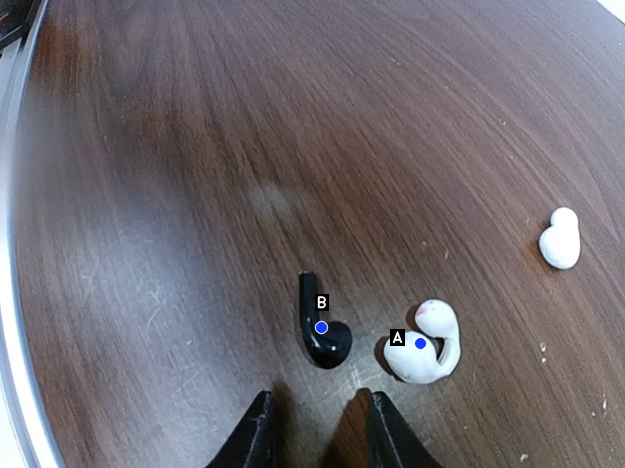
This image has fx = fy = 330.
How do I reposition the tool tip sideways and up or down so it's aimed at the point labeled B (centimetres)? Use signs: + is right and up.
[0.0, 1.7]
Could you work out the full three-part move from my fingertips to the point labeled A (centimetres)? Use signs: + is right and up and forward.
[2.9, 2.0, 0.8]
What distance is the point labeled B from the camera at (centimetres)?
10.4
